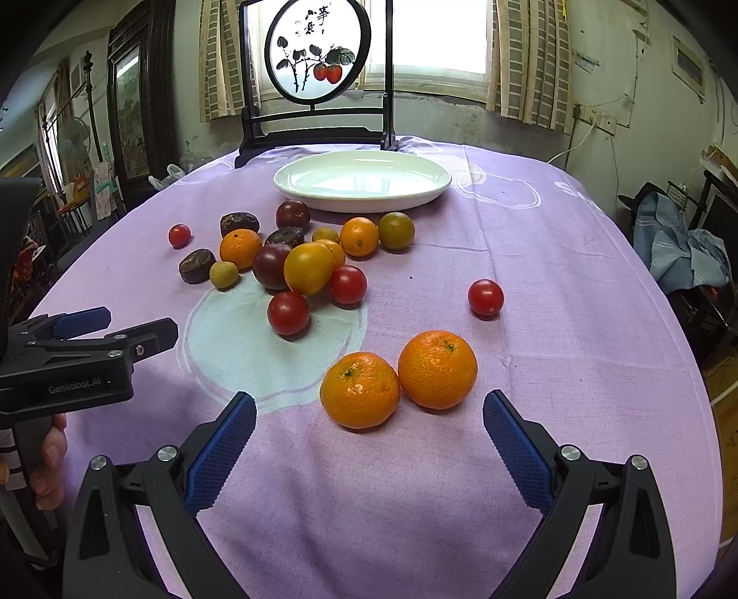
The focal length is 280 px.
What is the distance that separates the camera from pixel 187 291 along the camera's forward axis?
0.239 meters

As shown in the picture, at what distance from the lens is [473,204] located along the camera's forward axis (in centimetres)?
35.5

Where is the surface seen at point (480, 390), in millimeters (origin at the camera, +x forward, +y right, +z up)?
(166, 70, -49)

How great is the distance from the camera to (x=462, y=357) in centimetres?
14.5

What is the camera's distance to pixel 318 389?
170 millimetres

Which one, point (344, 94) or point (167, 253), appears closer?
point (167, 253)

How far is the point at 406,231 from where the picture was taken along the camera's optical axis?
26.1cm

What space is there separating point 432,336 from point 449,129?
1149 mm

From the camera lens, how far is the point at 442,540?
0.104 m

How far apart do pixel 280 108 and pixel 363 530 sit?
1.455 meters

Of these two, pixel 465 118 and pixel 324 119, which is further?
pixel 324 119

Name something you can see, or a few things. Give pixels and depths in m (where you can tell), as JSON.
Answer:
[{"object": "dark wooden screen", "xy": [318, 50]}, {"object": "lilac cloth", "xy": [530, 257], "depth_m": 0.268}, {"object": "dark cabinet", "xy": [134, 106]}, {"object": "bright window", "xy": [438, 36]}]

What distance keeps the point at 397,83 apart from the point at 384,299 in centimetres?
113.7

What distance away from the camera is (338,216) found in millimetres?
329

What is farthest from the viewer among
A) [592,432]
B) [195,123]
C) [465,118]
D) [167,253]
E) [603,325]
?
[195,123]

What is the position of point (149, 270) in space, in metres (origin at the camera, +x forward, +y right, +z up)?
(0.268, -0.271, 0.053)

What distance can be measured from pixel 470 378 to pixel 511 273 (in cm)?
15.6

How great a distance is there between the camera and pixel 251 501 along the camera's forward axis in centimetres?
11.7
